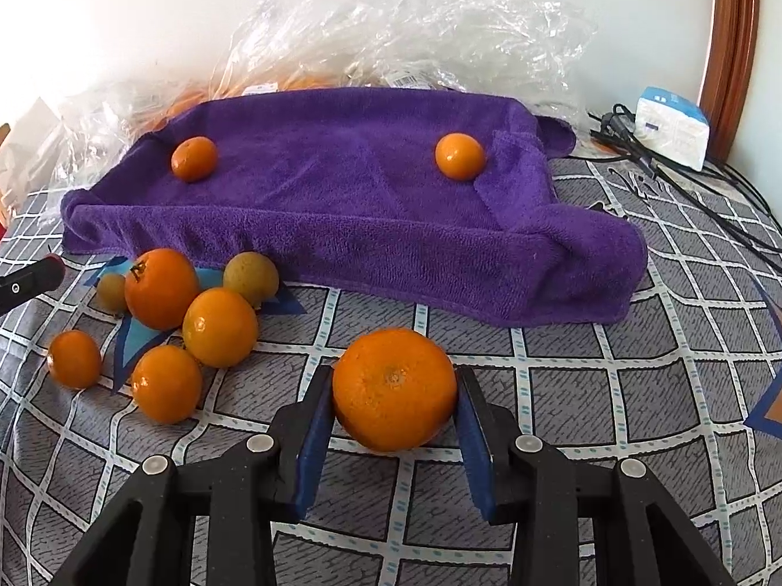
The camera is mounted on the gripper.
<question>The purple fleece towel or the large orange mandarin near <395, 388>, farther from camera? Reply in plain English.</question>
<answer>Checking the purple fleece towel against the large orange mandarin near <395, 388>, the farther from the camera turns out to be the purple fleece towel.</answer>
